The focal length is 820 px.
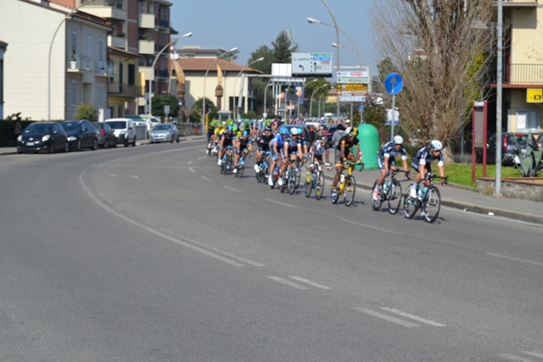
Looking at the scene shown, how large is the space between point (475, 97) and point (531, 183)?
1286cm

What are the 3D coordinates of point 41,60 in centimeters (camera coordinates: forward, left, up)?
(5866, 1640, 858)

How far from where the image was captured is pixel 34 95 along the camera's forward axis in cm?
5881

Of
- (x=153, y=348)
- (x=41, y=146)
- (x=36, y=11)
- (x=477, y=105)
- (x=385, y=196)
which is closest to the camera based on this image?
(x=153, y=348)

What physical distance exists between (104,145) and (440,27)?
25.3 m

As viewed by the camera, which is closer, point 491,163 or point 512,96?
point 491,163

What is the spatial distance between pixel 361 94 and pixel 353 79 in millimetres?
667

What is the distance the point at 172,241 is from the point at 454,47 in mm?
21420

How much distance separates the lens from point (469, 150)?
37938 millimetres

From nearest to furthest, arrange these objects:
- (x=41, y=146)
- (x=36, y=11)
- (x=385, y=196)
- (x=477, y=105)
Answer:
1. (x=385, y=196)
2. (x=477, y=105)
3. (x=41, y=146)
4. (x=36, y=11)

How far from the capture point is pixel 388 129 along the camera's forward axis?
4500 cm

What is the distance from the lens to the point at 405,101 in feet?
106

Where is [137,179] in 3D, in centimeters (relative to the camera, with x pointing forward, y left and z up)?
(2500, 406, 5)

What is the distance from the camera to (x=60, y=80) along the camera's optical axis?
59.2 metres

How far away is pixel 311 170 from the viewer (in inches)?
802

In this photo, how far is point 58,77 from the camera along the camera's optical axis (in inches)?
2330

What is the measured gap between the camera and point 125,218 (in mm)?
14969

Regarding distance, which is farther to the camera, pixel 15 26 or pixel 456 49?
pixel 15 26

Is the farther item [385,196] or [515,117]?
[515,117]

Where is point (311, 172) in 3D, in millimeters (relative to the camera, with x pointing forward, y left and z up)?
(20531, -1005, 211)

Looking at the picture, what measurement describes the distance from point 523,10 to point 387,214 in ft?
97.1

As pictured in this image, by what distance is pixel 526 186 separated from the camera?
2002 cm

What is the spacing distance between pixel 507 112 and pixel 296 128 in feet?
84.8
